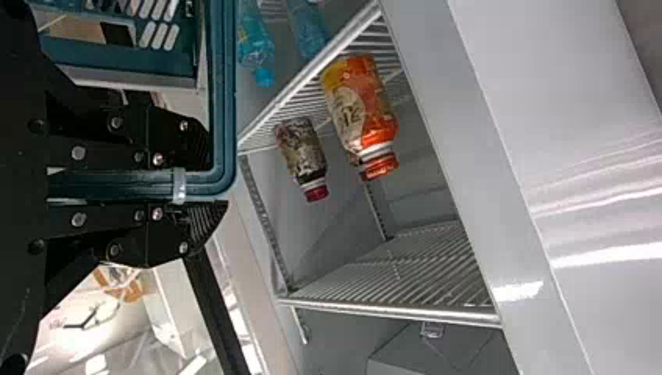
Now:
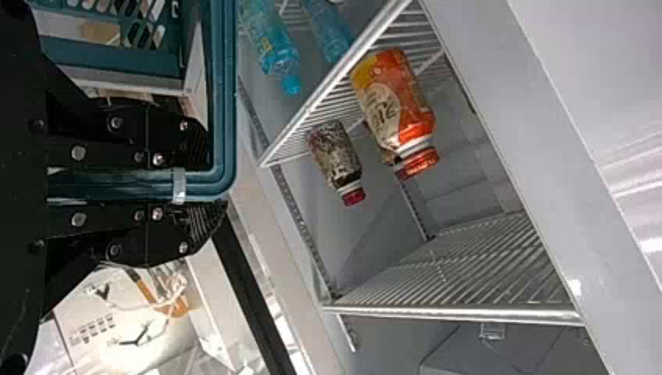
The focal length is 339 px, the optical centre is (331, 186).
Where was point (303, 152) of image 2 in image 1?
[271, 145]
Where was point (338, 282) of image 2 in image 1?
[295, 275]
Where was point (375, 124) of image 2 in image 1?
[340, 126]
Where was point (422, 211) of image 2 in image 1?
[383, 212]
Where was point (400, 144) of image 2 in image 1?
[362, 148]
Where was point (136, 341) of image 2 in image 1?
[82, 324]
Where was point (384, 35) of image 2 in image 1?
[355, 42]
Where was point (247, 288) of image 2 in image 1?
[203, 277]
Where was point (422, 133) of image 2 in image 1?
[383, 139]
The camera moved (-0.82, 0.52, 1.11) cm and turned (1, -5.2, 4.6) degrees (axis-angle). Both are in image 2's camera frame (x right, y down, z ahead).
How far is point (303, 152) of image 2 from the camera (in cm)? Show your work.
Same point in image 1: (271, 145)
Lens distortion: small
With the camera's turn undone = (271, 145) rotated by (-1, 5.2, -4.6) degrees = (300, 155)
Shift in x = 300 - 303 = -3 px, too small to triangulate
Depth ≈ 67.9 cm
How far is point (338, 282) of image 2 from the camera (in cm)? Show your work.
Same point in image 1: (295, 275)
Lens distortion: small
With the camera's turn undone = (295, 275) rotated by (-1, 5.2, -4.6) degrees = (333, 282)
Shift in x = 333 - 338 = -5 px, too small to triangulate
Depth ≈ 65.4 cm
